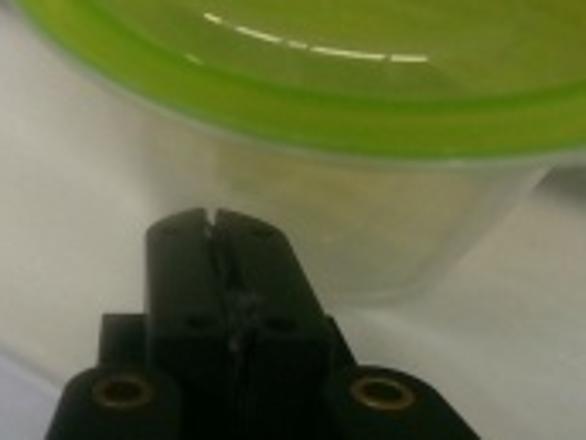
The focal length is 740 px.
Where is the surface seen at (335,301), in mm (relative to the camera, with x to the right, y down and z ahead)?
(7, 15, 136)

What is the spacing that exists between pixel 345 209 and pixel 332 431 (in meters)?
0.079

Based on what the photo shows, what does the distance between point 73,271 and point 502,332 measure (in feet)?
0.258

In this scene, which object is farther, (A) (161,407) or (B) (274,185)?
(B) (274,185)

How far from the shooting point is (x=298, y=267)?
93mm

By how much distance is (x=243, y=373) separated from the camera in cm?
7.9

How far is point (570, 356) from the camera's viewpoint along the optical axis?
13.8cm

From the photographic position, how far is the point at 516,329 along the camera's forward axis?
141 millimetres

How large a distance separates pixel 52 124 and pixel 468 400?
3.97 inches

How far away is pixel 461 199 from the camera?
15.2 cm

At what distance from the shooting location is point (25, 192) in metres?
0.149

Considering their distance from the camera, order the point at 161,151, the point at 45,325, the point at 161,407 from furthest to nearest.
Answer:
1. the point at 161,151
2. the point at 45,325
3. the point at 161,407

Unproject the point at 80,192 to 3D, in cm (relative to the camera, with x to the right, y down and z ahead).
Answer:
(-4.4, -0.6, 15.0)

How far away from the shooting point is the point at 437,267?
5.73 inches

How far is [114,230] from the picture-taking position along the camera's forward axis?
0.477 ft

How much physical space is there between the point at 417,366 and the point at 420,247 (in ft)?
0.078

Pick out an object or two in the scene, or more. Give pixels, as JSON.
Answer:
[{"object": "clear container", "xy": [369, 223]}]

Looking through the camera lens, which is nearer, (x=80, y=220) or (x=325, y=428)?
(x=325, y=428)
